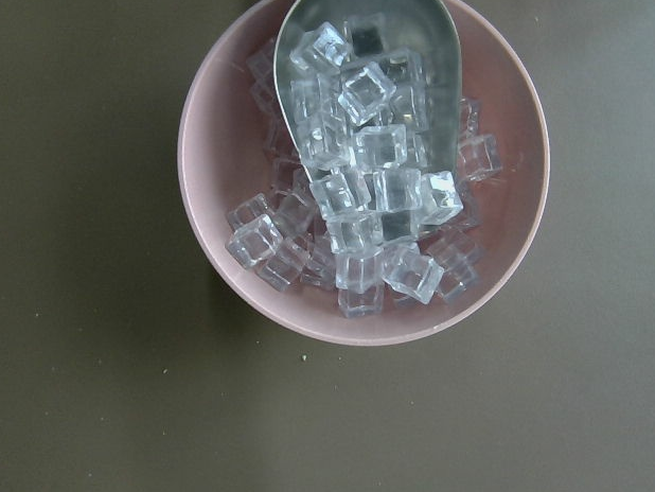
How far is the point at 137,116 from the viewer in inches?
13.90

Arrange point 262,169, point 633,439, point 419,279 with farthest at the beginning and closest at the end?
point 633,439, point 262,169, point 419,279

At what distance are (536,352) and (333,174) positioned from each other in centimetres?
21.1

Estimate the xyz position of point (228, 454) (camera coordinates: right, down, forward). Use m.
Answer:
(-0.070, 0.147, 0.347)

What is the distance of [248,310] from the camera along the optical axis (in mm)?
352

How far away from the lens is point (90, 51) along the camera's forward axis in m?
0.353

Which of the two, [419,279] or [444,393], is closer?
[419,279]

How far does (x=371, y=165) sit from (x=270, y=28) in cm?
9.9

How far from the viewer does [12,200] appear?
348mm

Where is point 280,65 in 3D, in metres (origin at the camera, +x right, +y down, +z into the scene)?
(-0.025, -0.097, 0.262)

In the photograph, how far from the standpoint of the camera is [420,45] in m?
0.268

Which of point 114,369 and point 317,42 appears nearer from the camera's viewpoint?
point 317,42

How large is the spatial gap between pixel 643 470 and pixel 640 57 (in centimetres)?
31.0

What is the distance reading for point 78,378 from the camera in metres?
0.345

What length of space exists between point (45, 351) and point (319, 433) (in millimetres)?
202

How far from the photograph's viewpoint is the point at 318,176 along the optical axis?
10.79 inches

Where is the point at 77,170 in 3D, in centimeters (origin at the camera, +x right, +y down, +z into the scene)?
(-17.7, -5.4, 35.0)

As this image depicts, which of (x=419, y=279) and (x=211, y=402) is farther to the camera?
(x=211, y=402)

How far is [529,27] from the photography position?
0.369m

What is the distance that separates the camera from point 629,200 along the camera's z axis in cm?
36.6

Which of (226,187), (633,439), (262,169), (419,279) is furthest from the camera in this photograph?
(633,439)

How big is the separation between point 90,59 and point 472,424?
1.251 ft

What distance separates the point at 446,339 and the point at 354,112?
18.3 cm
